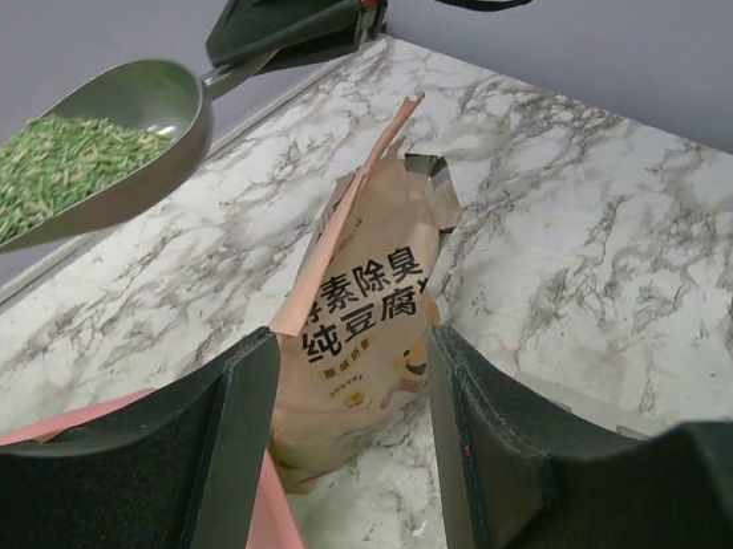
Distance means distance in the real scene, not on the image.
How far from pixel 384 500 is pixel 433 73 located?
659 millimetres

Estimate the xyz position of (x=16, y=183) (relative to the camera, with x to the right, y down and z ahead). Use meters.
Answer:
(-0.160, -0.042, 0.239)

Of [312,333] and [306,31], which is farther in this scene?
[312,333]

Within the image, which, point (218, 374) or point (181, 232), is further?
point (181, 232)

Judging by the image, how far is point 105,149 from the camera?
0.262 meters

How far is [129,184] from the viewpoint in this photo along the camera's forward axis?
0.244 m

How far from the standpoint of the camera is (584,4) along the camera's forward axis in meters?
0.707

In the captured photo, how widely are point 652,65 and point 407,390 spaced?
585mm

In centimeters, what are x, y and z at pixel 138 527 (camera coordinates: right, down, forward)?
(-2.7, 3.0, 6.2)

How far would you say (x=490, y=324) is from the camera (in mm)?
548

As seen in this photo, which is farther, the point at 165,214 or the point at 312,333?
the point at 165,214

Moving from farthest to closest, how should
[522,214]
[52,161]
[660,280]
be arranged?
1. [522,214]
2. [660,280]
3. [52,161]

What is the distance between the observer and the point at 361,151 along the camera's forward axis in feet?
2.418

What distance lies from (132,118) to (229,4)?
80 millimetres

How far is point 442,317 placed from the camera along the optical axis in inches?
21.99

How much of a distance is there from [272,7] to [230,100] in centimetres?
55.5

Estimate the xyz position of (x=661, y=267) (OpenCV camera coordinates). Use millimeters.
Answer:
(330, -8, 571)

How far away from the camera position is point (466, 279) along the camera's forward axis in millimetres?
587

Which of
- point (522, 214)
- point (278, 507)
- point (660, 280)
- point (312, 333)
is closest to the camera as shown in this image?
point (312, 333)

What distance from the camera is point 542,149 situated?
2.318 feet

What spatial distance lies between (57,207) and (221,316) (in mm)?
361

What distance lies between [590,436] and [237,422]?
65 mm

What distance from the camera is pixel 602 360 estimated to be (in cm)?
51.2
